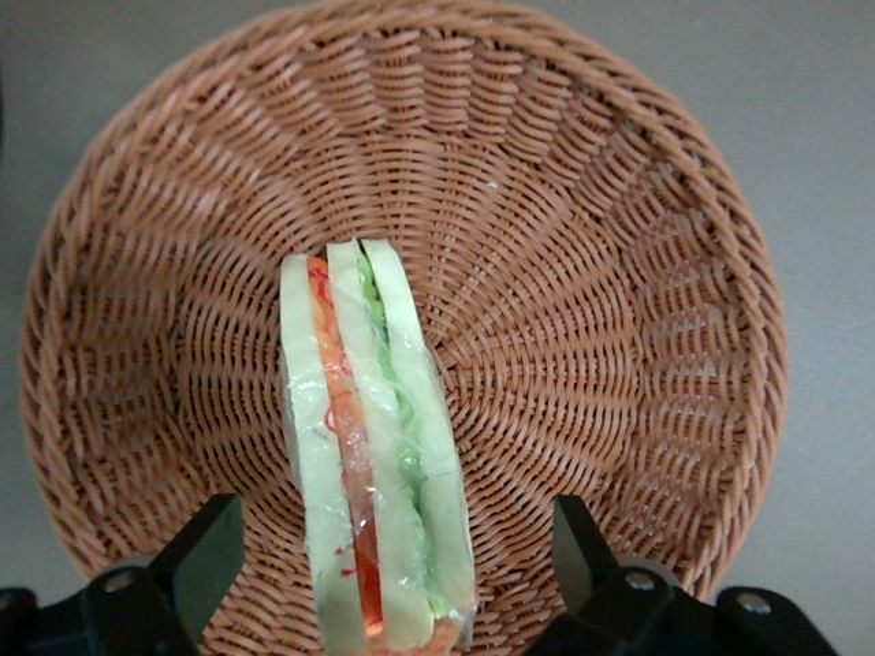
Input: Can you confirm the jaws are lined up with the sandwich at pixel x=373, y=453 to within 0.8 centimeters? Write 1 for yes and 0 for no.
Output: 0
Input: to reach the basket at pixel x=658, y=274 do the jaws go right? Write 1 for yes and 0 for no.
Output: 1
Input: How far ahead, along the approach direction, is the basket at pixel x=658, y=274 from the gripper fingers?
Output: 3.0 inches along the approach axis.
